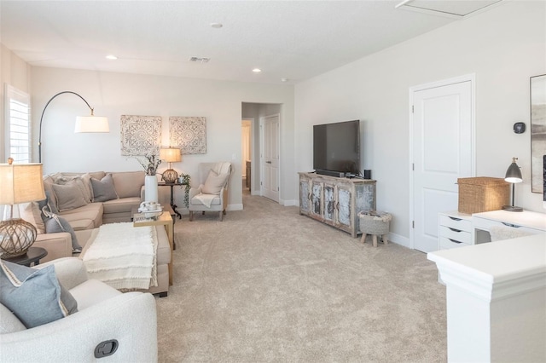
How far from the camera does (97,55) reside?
16.1 feet

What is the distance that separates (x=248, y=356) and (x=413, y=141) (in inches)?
130

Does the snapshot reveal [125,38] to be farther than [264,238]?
No

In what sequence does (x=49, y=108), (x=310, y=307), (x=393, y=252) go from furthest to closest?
(x=49, y=108) → (x=393, y=252) → (x=310, y=307)

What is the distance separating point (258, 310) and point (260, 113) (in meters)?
6.77

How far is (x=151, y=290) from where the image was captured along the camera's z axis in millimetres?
2861

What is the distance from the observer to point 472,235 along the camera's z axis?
300 centimetres

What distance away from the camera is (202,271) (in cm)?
358

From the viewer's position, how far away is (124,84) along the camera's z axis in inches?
239

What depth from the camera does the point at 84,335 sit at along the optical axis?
51.5 inches

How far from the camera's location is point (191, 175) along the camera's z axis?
6613 mm

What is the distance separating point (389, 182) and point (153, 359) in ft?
13.0

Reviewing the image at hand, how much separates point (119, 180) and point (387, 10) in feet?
15.2

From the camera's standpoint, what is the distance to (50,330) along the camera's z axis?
1284 mm

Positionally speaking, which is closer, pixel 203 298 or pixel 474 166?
pixel 203 298

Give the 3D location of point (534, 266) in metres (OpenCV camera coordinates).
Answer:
(0.57, 0.18, 0.75)

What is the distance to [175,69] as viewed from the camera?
19.0 ft

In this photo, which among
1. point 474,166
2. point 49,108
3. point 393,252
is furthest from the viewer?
point 49,108

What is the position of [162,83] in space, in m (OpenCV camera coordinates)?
(-2.02, -1.78, 6.32)

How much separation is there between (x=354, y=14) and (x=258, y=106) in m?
5.66

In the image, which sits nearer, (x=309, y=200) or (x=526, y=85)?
(x=526, y=85)

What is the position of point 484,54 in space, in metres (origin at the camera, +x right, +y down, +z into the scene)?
(2.09, -1.26, 3.42)

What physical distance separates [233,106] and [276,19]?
3.41m
